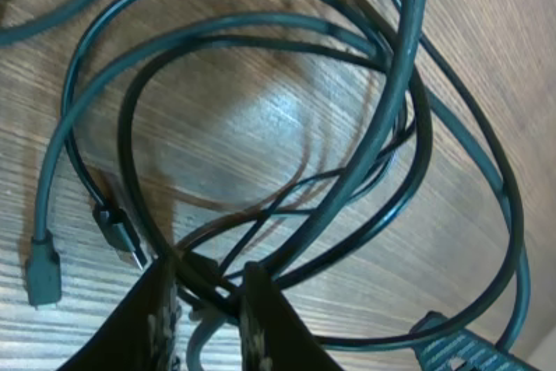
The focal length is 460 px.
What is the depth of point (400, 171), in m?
0.263
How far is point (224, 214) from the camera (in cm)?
20.7
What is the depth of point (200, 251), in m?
0.211
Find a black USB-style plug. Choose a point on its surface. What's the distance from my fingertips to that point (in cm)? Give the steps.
Where the fingertips would meet: pixel (208, 284), depth: about 9.5 cm
Black USB-style plug: pixel (42, 262), depth: about 16.5 cm
Ahead = object depth - fingertip depth = 16.5 - 9.5 = 7.0 cm
Right of the fingertips: about -6.1 cm
Down from the fingertips: about 1.7 cm
Total distance = sqrt(ahead^2 + right^2 + down^2) = sqrt(7.0^2 + (-6.1)^2 + 1.7^2) = 9.4 cm
